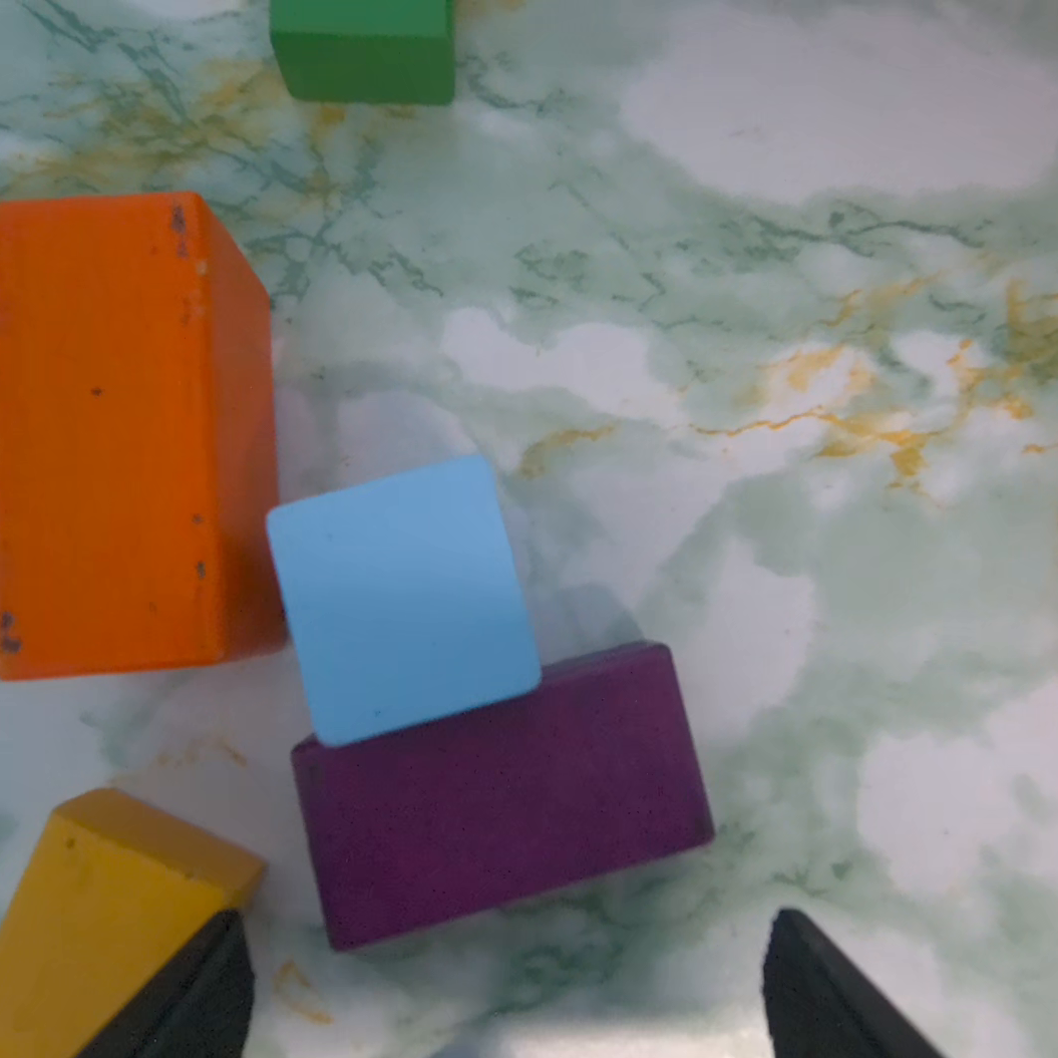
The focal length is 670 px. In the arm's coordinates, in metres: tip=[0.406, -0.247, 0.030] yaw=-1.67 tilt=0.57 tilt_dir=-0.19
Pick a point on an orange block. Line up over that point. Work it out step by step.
Orange block: pixel (124, 436)
Going straight down, the gripper lands at: (492, 927)
Gap right in the picture ≈ -0.050 m
Gap up in the picture ≈ 0.065 m
Picture right, in the arm's axes = (cos(yaw), sin(yaw)) = (cos(-1.67), sin(-1.67)) = (-0.099, -0.995)
Picture up, in the arm's axes = (-sin(yaw), cos(yaw)) = (0.995, -0.099)
Move = gap right * picture right + gap up * picture up = -0.050 * (-0.099, -0.995) + 0.065 * (0.995, -0.099) = (0.070, 0.043) m
Target = tip + move = (0.406, -0.247) + (0.070, 0.043) = (0.476, -0.204) m
Length of the move = sqrt(0.070^2 + 0.043^2) = 0.082 m
Lined up already (within 0.02 m)? 0.082 >= 0.02, so no
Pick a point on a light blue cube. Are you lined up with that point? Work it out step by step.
Light blue cube: pixel (401, 599)
Going straight down, the gripper lands at: (492, 927)
Gap right in the picture ≈ -0.014 m
Gap up in the picture ≈ 0.046 m
Picture right, in the arm's axes = (cos(yaw), sin(yaw)) = (cos(-1.67), sin(-1.67)) = (-0.099, -0.995)
Picture up, in the arm's axes = (-sin(yaw), cos(yaw)) = (0.995, -0.099)
Move = gap right * picture right + gap up * picture up = -0.014 * (-0.099, -0.995) + 0.046 * (0.995, -0.099) = (0.047, 0.009) m
Target = tip + move = (0.406, -0.247) + (0.047, 0.009) = (0.453, -0.238) m
Length of the move = sqrt(0.047^2 + 0.009^2) = 0.048 m
Lined up (within 0.02 m)? 0.048 >= 0.02, so no
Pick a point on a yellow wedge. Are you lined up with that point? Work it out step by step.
Yellow wedge: pixel (82, 939)
Going straight down, the gripper lands at: (492, 927)
Gap right in the picture ≈ -0.060 m
Gap up in the picture ≈ 0.000 m
Picture right, in the arm's axes = (cos(yaw), sin(yaw)) = (cos(-1.67), sin(-1.67)) = (-0.099, -0.995)
Picture up, in the arm's axes = (-sin(yaw), cos(yaw)) = (0.995, -0.099)
Move = gap right * picture right + gap up * picture up = -0.060 * (-0.099, -0.995) + 0.000 * (0.995, -0.099) = (0.006, 0.060) m
Target = tip + move = (0.406, -0.247) + (0.006, 0.060) = (0.412, -0.187) m
Length of the move = sqrt(0.006^2 + 0.060^2) = 0.060 m
Lined up (within 0.02 m)? 0.060 >= 0.02, so no
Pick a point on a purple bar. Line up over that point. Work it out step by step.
Purple bar: pixel (499, 798)
Going straight down, the gripper lands at: (492, 927)
Gap right in the picture ≈ 0.000 m
Gap up in the picture ≈ 0.018 m
Picture right, in the arm's axes = (cos(yaw), sin(yaw)) = (cos(-1.67), sin(-1.67)) = (-0.099, -0.995)
Picture up, in the arm's axes = (-sin(yaw), cos(yaw)) = (0.995, -0.099)
Move = gap right * picture right + gap up * picture up = 0.000 * (-0.099, -0.995) + 0.018 * (0.995, -0.099) = (0.018, -0.002) m
Target = tip + move = (0.406, -0.247) + (0.018, -0.002) = (0.424, -0.249) m
Length of the move = sqrt(0.018^2 + (-0.002)^2) = 0.018 m
Lined up already (within 0.02 m)? 0.018 < 0.02, so yes
